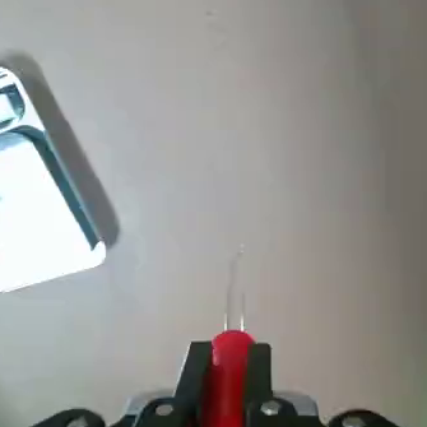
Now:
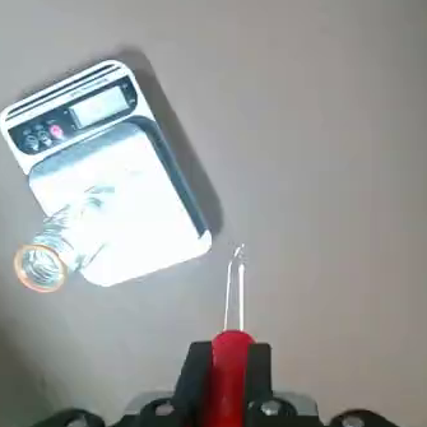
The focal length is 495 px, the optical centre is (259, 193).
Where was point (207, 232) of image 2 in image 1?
[100, 243]
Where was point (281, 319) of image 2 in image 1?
[178, 328]
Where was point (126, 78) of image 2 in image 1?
[13, 86]
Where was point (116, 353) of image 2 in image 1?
[14, 358]
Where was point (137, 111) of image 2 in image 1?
[24, 120]
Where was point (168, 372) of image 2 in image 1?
[68, 378]
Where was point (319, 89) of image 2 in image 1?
[213, 107]
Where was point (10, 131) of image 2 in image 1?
out of view
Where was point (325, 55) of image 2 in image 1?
[219, 73]
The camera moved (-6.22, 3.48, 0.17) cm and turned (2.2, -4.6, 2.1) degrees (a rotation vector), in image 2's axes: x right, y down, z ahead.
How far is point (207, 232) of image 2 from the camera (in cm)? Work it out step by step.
Match in image 1: (100, 243)
Lens distortion: small
With the camera's turn undone = (100, 243) rotated by (-2.2, 4.6, -2.1) degrees = (144, 266)
Disparity in x = 144 - 207 = -63 px
Pixels from centre = 144 - 259 = -115 px
Depth = (focal length × move right - pixels from centre × move ahead) / disparity = (495 × (-6.22) - (-115) × 0.17) / (-63) = (-3078.9 - (-19.55)) / (-63) = -3059.35 / (-63) = 48.6 cm
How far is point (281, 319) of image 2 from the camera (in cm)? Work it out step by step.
Match in image 1: (178, 328)
Lens distortion: small
With the camera's turn undone = (178, 328) rotated by (-2.2, 4.6, -2.1) degrees = (223, 349)
Disparity in x = 223 - 281 = -58 px
Pixels from centre = 223 - 259 = -36 px
Depth = (focal length × move right - pixels from centre × move ahead) / disparity = (495 × (-6.22) - (-36) × 0.17) / (-58) = (-3078.9 - (-6.12)) / (-58) = -3072.78 / (-58) = 53.0 cm
